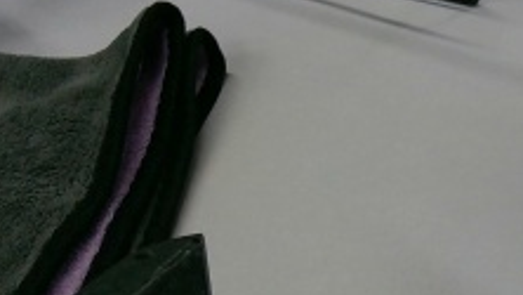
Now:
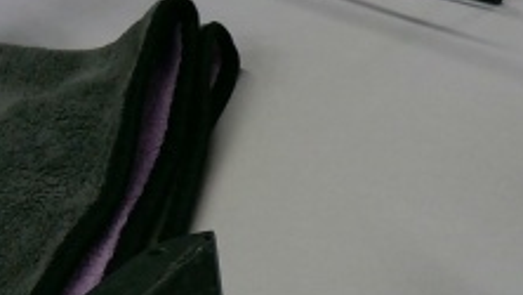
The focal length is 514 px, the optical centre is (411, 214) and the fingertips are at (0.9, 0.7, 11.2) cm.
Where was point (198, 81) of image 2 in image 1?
[184, 85]
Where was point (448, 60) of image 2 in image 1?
[426, 60]
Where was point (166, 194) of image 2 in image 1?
[151, 193]
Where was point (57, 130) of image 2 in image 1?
[48, 134]
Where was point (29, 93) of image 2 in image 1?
[22, 99]
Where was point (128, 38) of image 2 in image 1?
[117, 45]
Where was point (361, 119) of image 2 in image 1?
[342, 118]
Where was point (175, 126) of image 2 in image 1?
[161, 127]
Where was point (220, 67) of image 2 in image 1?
[206, 71]
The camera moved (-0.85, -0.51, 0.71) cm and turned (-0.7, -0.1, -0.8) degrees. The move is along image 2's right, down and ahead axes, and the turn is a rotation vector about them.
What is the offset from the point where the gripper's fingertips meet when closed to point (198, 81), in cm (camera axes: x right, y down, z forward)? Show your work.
Match in image 1: (184, 85)
Lens distortion: small
Without the rotation = (184, 85) rotated by (0.7, 0.1, 0.8) degrees = (186, 75)
Disparity in x = 186 - 198 = -12 px
Pixels from centre = 186 - 411 = -225 px
Depth = (focal length × move right - pixels from centre × move ahead) / disparity = (514 × (-0.85) - (-225) × 0.71) / (-12) = (-436.9 - (-159.75)) / (-12) = -277.15 / (-12) = 23.1 cm
Right of the camera = (x - centre x) × depth / focal length = (198 - 411) × 23.1 / 514 = -9.6 cm
Down from the camera = (y - centre y) × depth / focal length = (81 - 214) × 23.1 / 514 = -6.0 cm
Offset = (right, down, depth) - fingertips = (-9.6, -6.0, 23.1) - (0.9, 0.7, 11.2) = (-10.5, -6.7, 11.9) cm
Would the fingertips close on that exact spot? no
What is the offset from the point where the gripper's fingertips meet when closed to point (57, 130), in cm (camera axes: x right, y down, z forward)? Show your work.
Match in image 1: (48, 134)
Lens distortion: small
Without the rotation = (48, 134) rotated by (0.7, 0.1, 0.8) degrees = (50, 123)
Disparity in x = 50 - 57 = -7 px, too small to triangulate
Depth ≈ 22.5 cm
Right of the camera ≈ -15.7 cm
Down from the camera ≈ -3.7 cm
Offset = (right, down, depth) - fingertips = (-15.7, -3.7, 22.5) - (0.9, 0.7, 11.2) = (-16.6, -4.4, 11.3) cm
Would the fingertips close on that exact spot? no
